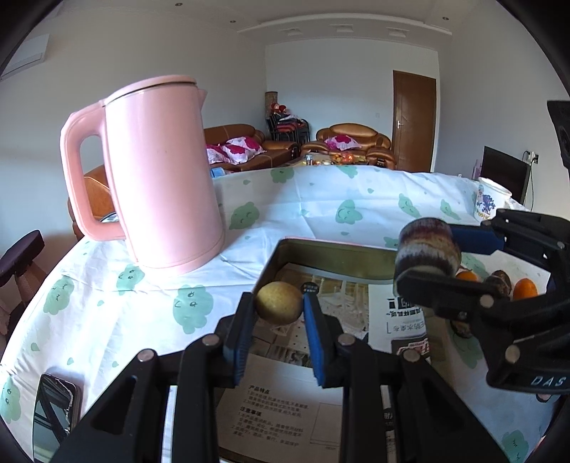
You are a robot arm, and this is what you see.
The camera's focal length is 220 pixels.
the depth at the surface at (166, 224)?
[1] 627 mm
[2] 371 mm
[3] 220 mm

3

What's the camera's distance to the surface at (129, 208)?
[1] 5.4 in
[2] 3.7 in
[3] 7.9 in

3

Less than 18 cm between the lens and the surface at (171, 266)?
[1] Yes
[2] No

2

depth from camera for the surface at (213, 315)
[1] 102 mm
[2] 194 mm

2

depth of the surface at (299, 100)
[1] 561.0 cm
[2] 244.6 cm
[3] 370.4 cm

3

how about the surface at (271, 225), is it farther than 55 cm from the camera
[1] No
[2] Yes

1

